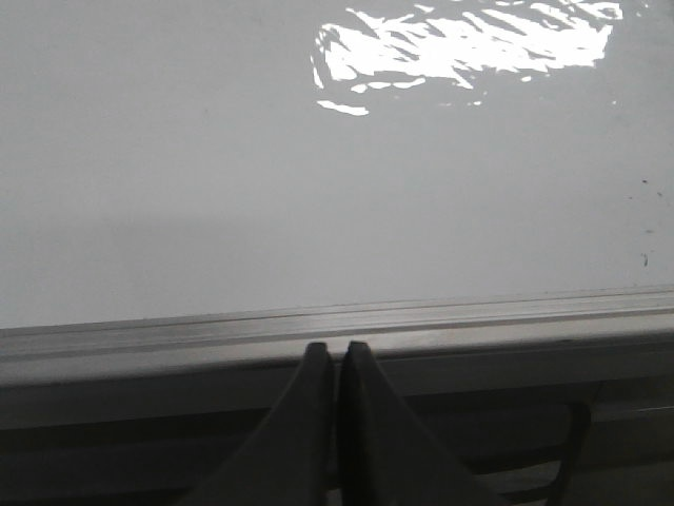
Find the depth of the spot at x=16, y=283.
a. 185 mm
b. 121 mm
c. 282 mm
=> a
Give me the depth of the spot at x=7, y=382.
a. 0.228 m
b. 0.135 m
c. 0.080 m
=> b
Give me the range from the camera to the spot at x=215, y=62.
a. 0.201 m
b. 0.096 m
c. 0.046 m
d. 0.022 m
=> a
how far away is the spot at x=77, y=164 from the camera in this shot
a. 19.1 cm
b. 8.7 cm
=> a
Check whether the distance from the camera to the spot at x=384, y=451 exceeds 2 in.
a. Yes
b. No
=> a
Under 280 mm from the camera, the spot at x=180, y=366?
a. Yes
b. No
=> a
